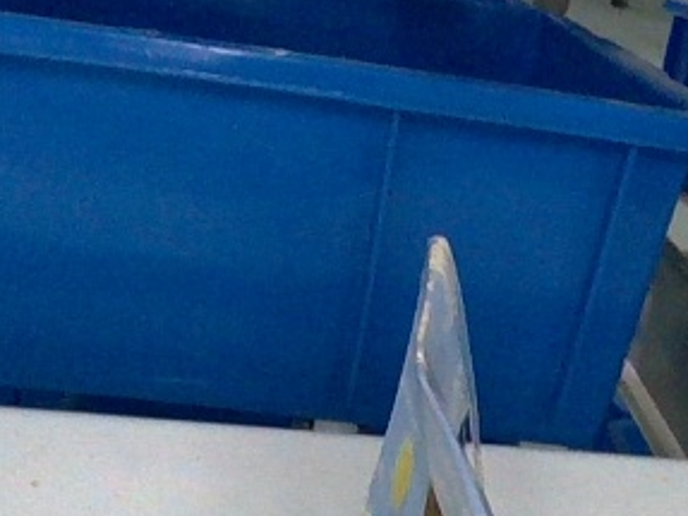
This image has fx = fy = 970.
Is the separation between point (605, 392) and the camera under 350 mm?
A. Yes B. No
B.
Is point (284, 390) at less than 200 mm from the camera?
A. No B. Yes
A.
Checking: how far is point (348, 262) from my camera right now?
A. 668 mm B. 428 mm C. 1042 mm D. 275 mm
B.
